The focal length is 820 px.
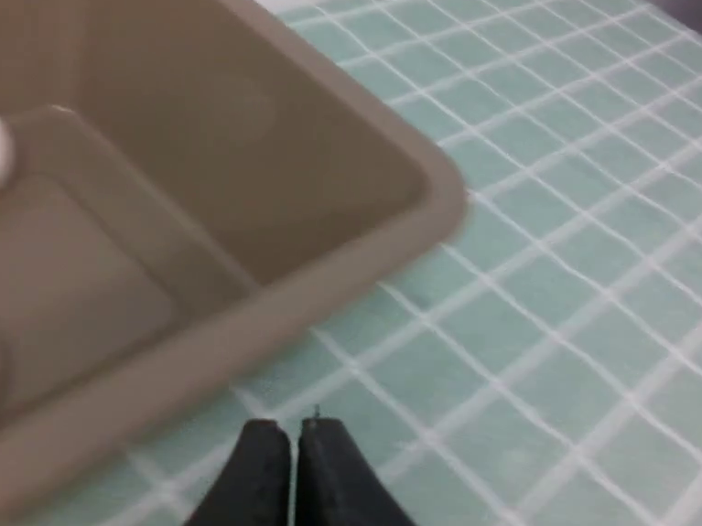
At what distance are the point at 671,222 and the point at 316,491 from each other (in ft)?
1.421

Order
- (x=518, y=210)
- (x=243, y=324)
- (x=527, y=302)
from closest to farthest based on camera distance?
(x=243, y=324) < (x=527, y=302) < (x=518, y=210)

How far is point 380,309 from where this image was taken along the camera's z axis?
0.356 metres

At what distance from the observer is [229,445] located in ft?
0.928

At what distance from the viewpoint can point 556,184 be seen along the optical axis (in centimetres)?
47.4

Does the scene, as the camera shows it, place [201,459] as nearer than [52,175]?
Yes

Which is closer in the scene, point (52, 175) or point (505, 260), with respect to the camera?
point (52, 175)

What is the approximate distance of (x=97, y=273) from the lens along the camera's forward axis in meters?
0.322

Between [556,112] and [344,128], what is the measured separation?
26.8 cm

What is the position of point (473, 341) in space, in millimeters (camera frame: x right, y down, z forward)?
(52, 34, 361)

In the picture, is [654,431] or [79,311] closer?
[79,311]

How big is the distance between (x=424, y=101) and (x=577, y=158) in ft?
0.315

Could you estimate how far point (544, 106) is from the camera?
1.754 feet

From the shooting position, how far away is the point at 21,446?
6.26 inches

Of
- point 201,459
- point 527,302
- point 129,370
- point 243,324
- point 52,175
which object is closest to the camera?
point 129,370

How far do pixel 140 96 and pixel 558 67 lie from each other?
32.5 cm

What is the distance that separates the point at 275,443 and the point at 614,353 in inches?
12.20

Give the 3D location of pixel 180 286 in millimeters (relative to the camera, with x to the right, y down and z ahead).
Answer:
(-69, 10, 332)

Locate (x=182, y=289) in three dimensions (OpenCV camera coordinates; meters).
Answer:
(-0.068, 0.011, 0.331)

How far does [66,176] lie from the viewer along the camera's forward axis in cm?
35.4

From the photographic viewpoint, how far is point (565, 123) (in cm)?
52.8

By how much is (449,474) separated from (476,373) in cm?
5.4

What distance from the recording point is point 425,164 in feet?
0.924
